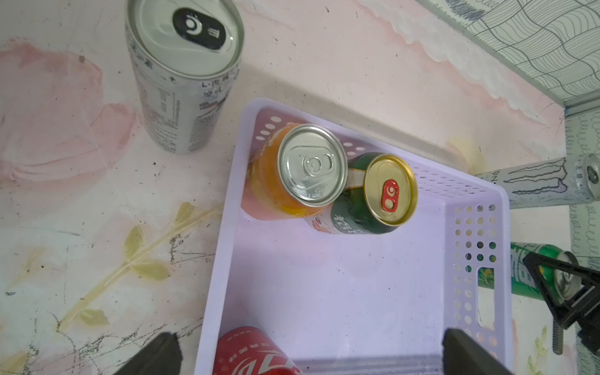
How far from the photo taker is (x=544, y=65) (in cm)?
57.2

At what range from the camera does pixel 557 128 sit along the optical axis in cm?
59.8

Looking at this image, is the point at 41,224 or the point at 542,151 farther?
the point at 542,151

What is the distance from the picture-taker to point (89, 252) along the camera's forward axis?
22.8 cm

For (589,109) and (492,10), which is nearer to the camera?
(492,10)

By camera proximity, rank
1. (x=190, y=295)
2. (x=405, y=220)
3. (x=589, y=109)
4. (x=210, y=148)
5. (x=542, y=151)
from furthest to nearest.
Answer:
(x=589, y=109)
(x=542, y=151)
(x=210, y=148)
(x=190, y=295)
(x=405, y=220)

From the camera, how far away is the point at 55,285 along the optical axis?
21.7 cm

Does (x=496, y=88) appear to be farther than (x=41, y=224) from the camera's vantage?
Yes

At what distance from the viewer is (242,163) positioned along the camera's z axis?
205 mm

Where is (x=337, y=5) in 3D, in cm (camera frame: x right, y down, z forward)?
(5.2, -23.0, 37.4)

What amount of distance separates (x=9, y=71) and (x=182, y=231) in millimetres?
172

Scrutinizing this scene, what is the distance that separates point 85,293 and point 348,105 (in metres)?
0.32

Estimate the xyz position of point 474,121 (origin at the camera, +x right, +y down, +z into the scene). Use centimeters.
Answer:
(30.5, -10.8, 47.0)

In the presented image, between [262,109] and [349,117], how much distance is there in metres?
0.17

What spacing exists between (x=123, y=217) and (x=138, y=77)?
0.436ft

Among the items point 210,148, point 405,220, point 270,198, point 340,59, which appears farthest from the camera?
point 340,59

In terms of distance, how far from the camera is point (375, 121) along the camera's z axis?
1.231 ft

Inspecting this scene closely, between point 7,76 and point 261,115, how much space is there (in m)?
0.20

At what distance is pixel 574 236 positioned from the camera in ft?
2.04

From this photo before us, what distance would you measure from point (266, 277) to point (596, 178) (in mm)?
405

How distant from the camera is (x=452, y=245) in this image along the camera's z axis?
1.256ft

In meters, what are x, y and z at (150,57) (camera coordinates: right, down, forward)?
(-0.069, -0.056, 0.130)

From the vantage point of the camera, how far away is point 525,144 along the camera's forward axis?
20.98 inches
